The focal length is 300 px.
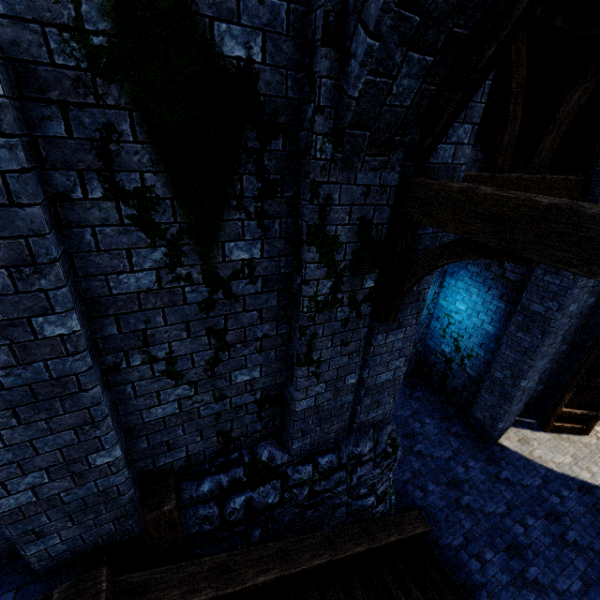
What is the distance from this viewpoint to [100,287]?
245 centimetres

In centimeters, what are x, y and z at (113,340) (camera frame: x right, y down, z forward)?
(-167, 37, 270)

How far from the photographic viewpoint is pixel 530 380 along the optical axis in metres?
7.47

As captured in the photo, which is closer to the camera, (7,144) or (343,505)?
(7,144)

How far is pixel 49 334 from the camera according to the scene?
2174mm

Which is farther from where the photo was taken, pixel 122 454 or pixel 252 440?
pixel 252 440

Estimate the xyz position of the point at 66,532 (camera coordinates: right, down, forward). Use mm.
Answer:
(-2388, 2378, 3062)

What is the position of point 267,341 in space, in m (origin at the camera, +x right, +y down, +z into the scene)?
(-0.38, 0.49, 3.51)

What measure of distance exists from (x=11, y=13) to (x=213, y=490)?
15.1ft

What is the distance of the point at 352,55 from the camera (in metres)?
2.14

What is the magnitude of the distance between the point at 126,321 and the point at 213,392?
1.32 m

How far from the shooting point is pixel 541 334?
22.4 feet

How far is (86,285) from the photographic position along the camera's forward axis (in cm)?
240

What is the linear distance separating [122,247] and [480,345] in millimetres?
9119

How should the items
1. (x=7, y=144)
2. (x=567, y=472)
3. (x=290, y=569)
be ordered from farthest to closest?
(x=567, y=472) → (x=290, y=569) → (x=7, y=144)

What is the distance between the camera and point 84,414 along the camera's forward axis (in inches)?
102

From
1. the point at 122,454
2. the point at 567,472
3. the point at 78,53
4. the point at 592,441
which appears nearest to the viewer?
the point at 78,53

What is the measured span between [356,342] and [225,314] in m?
1.68

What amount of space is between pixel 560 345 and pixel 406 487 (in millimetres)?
5712

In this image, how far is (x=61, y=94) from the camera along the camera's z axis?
187 cm

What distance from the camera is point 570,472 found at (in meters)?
7.92

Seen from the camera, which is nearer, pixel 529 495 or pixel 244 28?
pixel 244 28

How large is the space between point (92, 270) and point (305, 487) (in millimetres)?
3984
